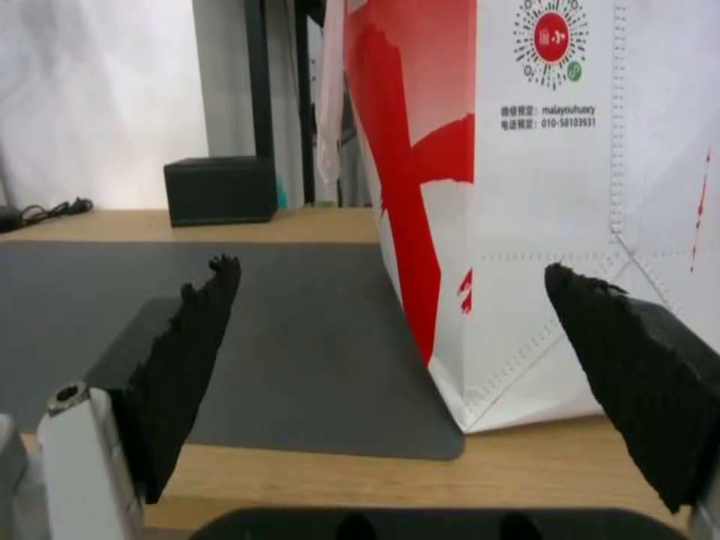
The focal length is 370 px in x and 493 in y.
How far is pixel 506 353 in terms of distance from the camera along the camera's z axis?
24.9 centimetres

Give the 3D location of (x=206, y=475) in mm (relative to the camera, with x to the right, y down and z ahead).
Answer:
(-104, 106, 245)

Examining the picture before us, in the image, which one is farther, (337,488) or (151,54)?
(151,54)

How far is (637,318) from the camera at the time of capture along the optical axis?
3.32 inches

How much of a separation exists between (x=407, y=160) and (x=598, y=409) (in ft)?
0.636

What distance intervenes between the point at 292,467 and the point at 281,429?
3.2 centimetres

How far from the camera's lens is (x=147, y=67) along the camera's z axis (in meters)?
0.837

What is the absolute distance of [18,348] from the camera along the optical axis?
0.379m

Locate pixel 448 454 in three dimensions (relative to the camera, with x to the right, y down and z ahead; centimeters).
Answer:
(6.1, 9.8, 25.3)

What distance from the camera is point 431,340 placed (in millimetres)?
275

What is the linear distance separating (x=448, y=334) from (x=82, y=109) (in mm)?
1007

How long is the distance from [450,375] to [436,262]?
6.4 cm

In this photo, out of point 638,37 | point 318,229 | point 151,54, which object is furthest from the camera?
point 151,54

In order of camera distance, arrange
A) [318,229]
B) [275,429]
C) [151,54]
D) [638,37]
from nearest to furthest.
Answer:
[638,37] → [275,429] → [318,229] → [151,54]

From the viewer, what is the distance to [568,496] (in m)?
0.224

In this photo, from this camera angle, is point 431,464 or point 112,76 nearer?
point 431,464

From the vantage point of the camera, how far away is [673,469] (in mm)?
78

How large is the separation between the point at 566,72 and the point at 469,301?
120mm

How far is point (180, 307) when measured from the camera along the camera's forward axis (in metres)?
0.089

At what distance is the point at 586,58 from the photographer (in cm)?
21.9

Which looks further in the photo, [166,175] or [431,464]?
[166,175]

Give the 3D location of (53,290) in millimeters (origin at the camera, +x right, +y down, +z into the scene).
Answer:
(-419, 23, 494)

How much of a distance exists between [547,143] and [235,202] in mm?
639
